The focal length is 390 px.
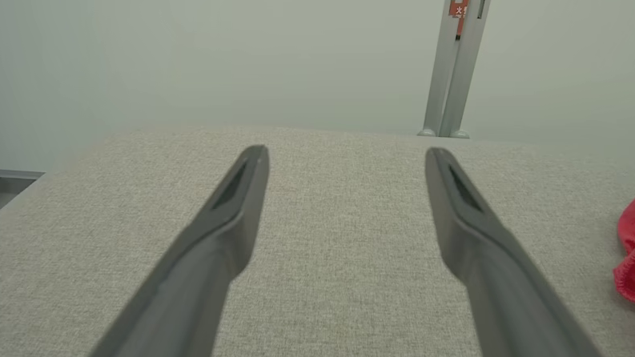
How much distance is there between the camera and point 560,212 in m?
0.336

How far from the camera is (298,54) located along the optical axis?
2.342ft

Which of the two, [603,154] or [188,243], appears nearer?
[188,243]

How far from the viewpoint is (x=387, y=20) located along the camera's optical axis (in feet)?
2.198

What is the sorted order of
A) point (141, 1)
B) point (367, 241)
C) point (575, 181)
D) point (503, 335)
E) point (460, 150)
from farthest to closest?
1. point (141, 1)
2. point (460, 150)
3. point (575, 181)
4. point (367, 241)
5. point (503, 335)

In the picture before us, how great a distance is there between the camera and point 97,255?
295 mm

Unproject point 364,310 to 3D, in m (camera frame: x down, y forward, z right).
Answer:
(0.082, 0.252, 0.030)

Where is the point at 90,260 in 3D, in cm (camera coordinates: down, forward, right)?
(5.8, 29.1, -16.2)

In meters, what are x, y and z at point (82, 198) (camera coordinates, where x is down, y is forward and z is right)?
(0.017, 0.357, -0.209)

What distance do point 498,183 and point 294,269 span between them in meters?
0.222

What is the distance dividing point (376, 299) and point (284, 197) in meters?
0.127

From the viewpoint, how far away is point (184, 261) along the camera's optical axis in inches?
2.84

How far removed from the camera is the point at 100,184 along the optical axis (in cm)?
37.4

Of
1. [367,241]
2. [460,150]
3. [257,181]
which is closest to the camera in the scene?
[257,181]

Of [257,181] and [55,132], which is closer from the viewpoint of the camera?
[257,181]

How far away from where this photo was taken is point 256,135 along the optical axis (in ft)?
1.502

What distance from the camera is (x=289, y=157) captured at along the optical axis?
410mm

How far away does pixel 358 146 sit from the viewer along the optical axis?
0.442 metres

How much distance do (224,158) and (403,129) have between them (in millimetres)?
467

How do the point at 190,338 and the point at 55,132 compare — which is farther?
the point at 55,132

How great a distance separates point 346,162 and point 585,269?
222 millimetres

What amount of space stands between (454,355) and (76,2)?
2.645ft

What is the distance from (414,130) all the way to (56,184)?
60.7 centimetres
